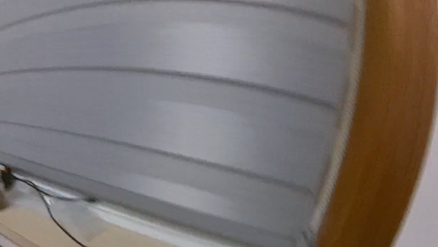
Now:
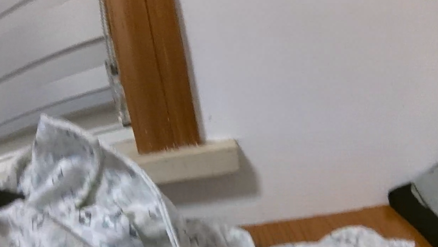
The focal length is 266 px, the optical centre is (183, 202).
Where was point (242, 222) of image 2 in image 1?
out of view
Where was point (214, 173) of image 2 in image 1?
out of view
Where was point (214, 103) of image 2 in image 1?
out of view
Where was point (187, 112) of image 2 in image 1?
out of view
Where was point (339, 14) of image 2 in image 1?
out of view
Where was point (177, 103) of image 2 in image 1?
out of view
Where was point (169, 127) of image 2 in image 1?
out of view
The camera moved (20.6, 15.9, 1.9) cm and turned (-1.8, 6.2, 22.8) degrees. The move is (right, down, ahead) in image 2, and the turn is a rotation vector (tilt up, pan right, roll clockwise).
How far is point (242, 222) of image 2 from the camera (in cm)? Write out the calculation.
Match in image 1: out of view, so can't triangulate
Depth ~ 33.2 cm
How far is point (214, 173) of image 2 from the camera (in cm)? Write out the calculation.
Match in image 1: out of view, so can't triangulate
Depth ~ 29.1 cm
